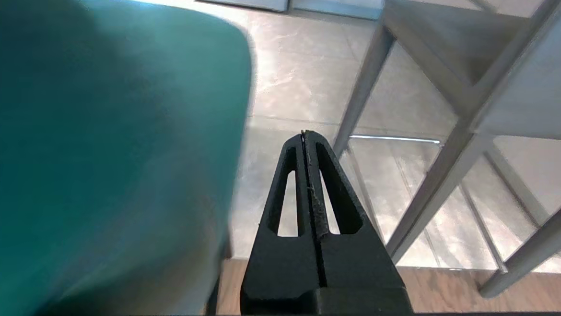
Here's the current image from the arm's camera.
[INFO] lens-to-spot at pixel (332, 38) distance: 1.93 meters
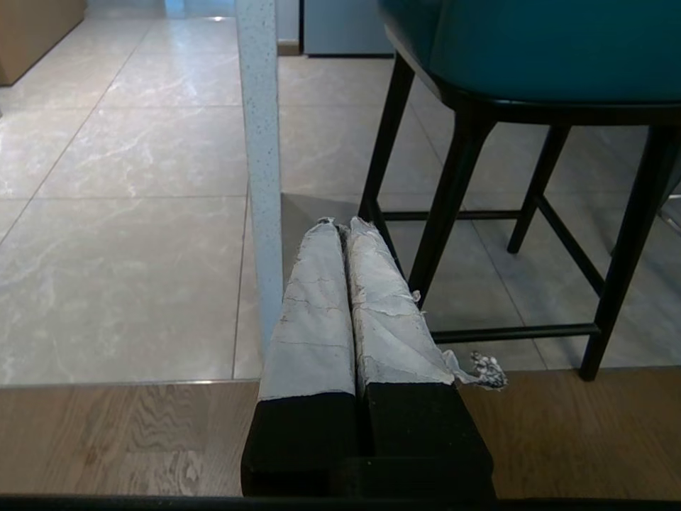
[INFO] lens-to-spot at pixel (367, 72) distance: 2.17 meters
